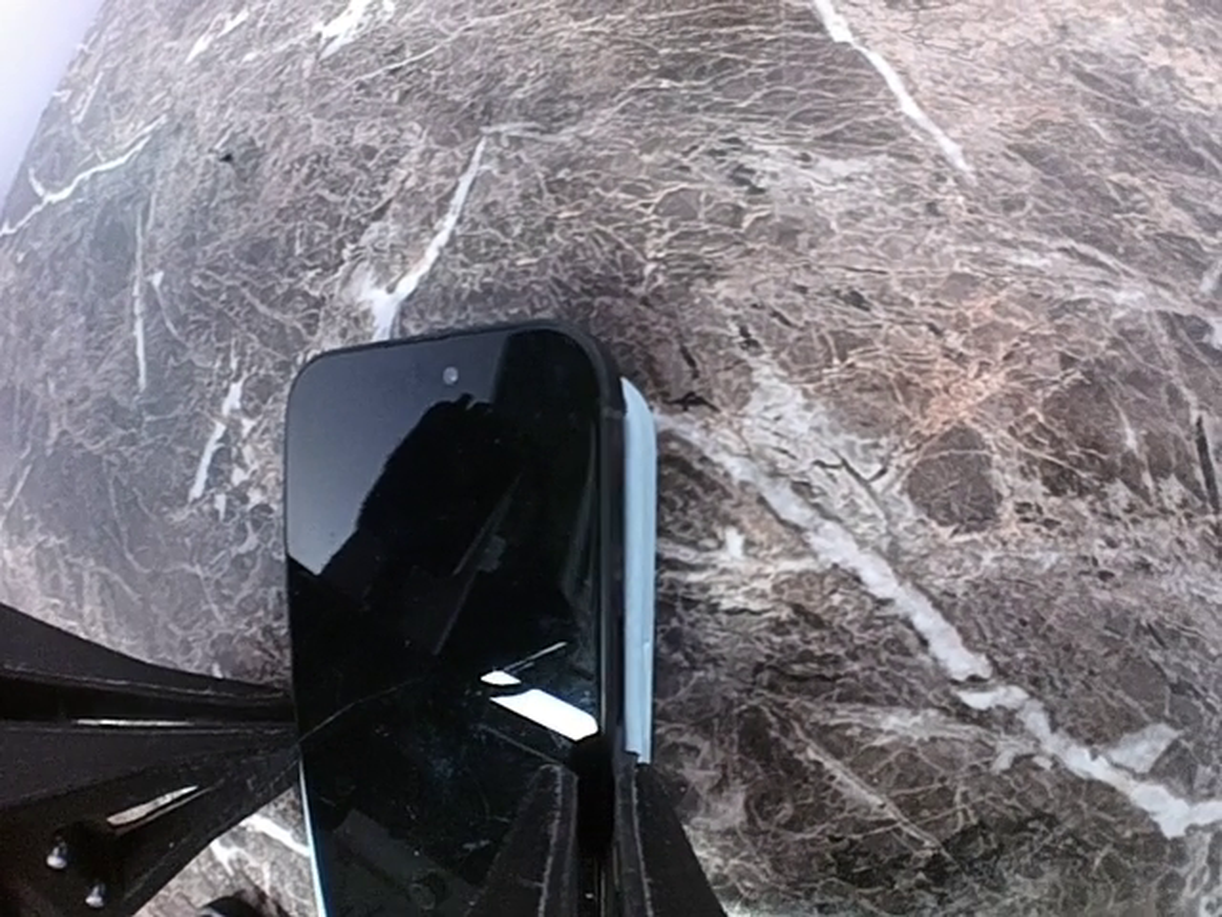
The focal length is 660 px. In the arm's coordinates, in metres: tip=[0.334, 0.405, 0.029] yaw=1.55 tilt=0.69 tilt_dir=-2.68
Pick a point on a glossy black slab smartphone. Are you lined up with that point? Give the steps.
Glossy black slab smartphone: pixel (455, 459)
Spot straight below the gripper: (597, 791)
Gap right in the image ~ -0.022 m
Gap up in the image ~ 0.054 m
Image right, in the arm's axes = (cos(yaw), sin(yaw)) = (cos(1.55), sin(1.55)) = (0.021, 1.000)
Image up, in the arm's axes = (-sin(yaw), cos(yaw)) = (-1.000, 0.021)
Move = gap right * image right + gap up * image up = -0.022 * (0.021, 1.000) + 0.054 * (-1.000, 0.021) = (-0.054, -0.021) m
New position = tip + move = (0.334, 0.405) + (-0.054, -0.021) = (0.280, 0.384) m
Distance to move = sqrt((-0.054)**2 + (-0.021)**2) = 0.058 m
Lined up (within 0.02 m)? 0.058 >= 0.02, so no
